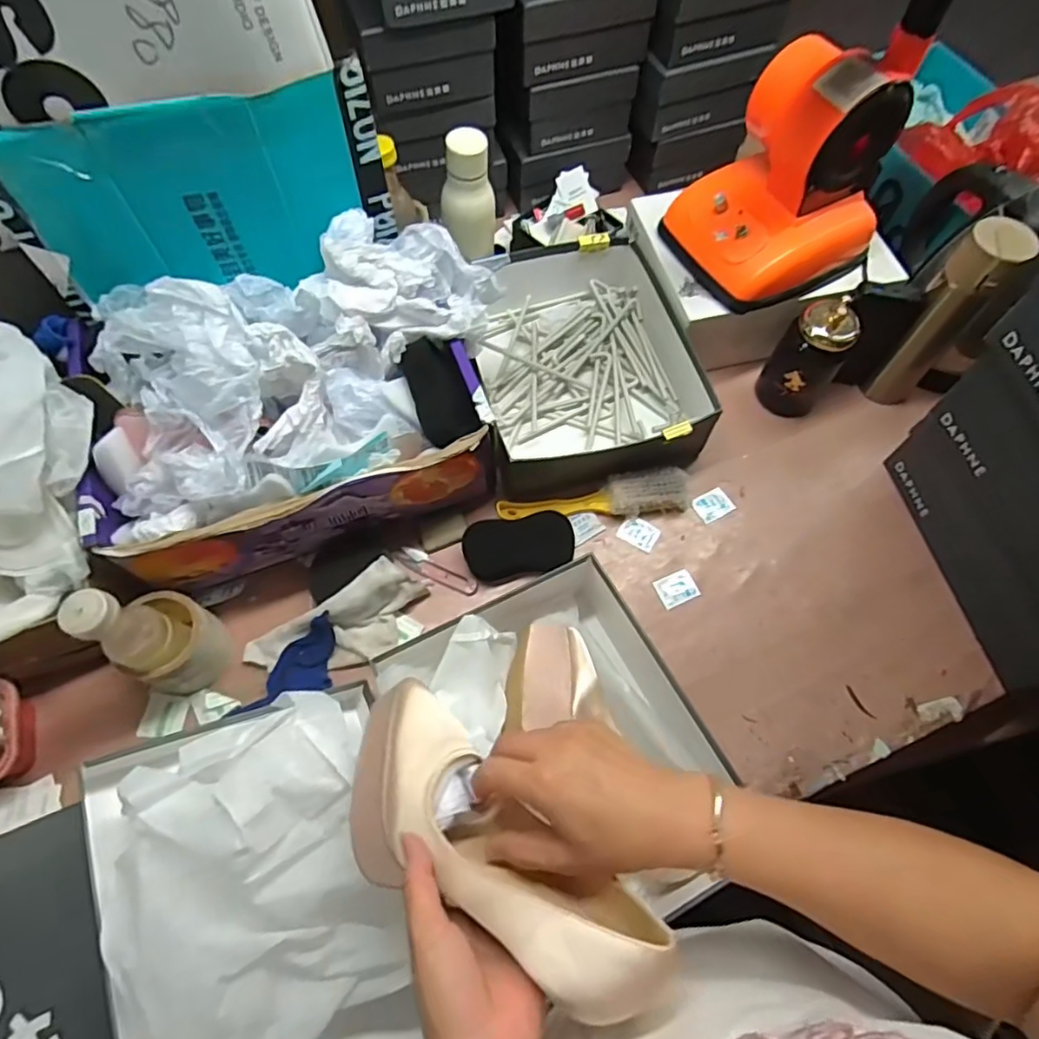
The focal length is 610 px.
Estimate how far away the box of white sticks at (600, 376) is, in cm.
79.4
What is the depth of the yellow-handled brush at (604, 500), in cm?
72.9
